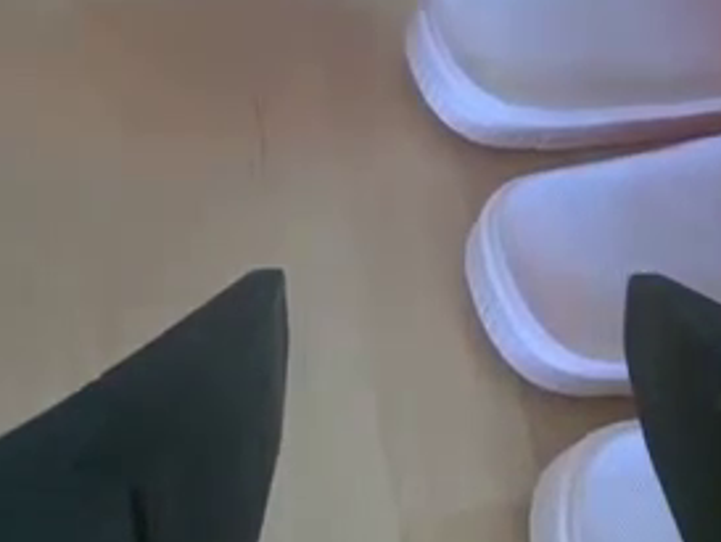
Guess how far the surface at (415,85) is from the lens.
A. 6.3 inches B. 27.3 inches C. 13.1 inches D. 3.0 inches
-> C. 13.1 inches
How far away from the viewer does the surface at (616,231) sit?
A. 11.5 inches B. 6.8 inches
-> A. 11.5 inches
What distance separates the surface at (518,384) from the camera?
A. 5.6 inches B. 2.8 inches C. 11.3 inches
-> C. 11.3 inches
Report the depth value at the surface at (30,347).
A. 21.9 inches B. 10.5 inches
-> B. 10.5 inches
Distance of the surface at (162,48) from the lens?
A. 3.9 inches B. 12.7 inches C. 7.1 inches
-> B. 12.7 inches
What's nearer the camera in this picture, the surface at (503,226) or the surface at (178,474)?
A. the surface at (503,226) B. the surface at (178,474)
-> B. the surface at (178,474)
